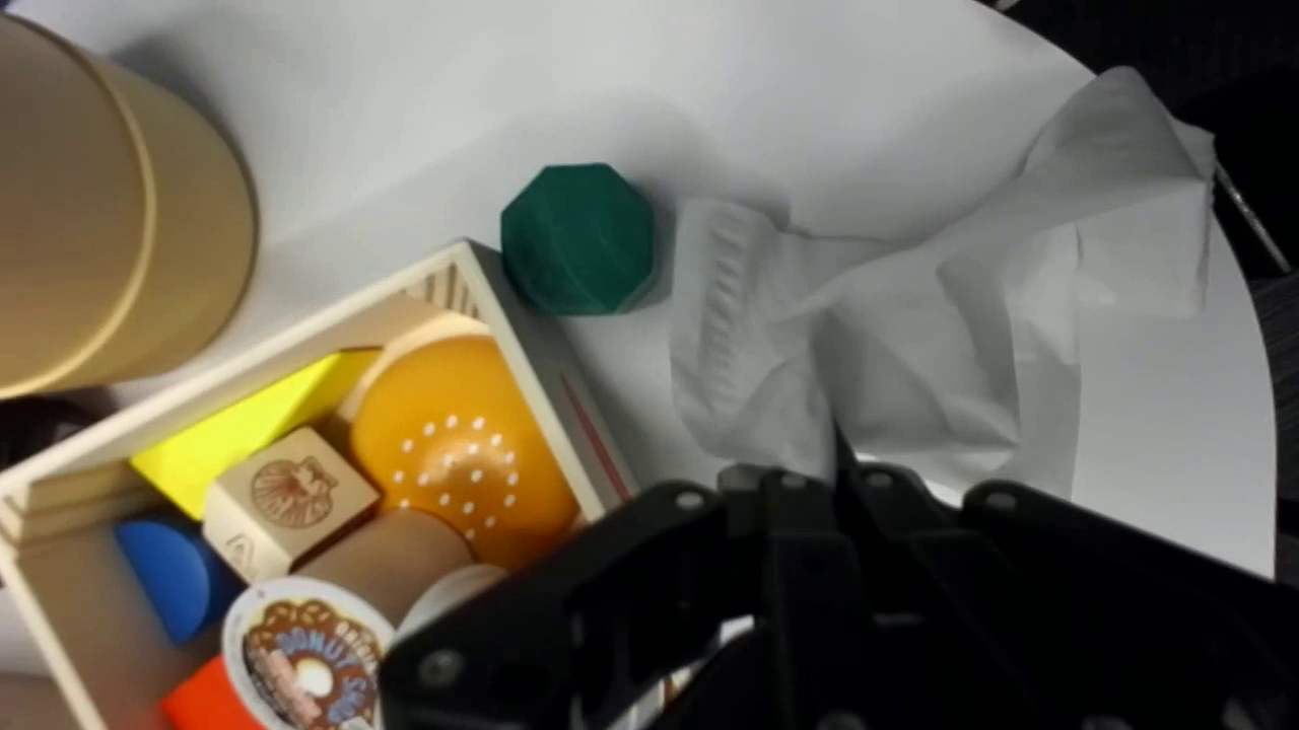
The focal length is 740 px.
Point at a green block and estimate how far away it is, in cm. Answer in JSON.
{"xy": [578, 238], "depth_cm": 17.3}
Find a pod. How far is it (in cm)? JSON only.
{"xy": [309, 654], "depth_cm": 16.4}
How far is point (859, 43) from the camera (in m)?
0.210
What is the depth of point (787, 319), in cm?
17.4
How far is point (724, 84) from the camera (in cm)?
21.3
